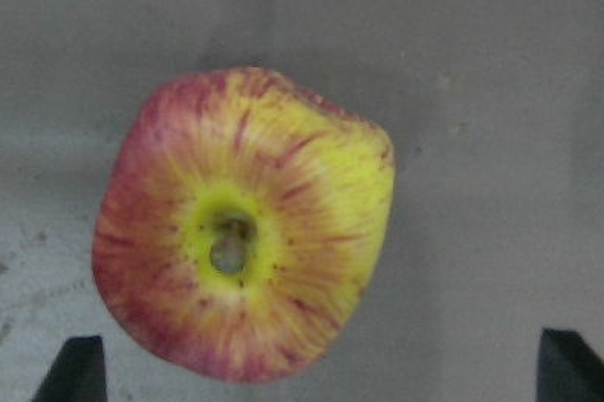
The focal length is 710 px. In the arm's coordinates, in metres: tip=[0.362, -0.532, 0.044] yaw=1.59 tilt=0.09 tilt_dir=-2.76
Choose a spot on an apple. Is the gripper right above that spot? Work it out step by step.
Apple: at (246, 205)
Going straight down, the gripper lands at: (313, 297)
Offset right in the image ≈ -0.014 m
Offset up in the image ≈ 0.037 m
Image right, in the arm's axes = (cos(yaw), sin(yaw)) = (cos(1.59), sin(1.59)) = (-0.019, 1.000)
Image up, in the arm's axes = (-sin(yaw), cos(yaw)) = (-1.000, -0.019)
Move = offset right × image right + offset up × image up = -0.014 × (-0.019, 1.000) + 0.037 × (-1.000, -0.019) = (-0.037, -0.015) m
Goal = tip + move = (0.362, -0.532) + (-0.037, -0.015) = (0.325, -0.547) m
Length of the move = √((-0.037)² + (-0.015)²) = 0.040 m
Lined up (within 0.02 m)? 0.040 ≥ 0.02, so no
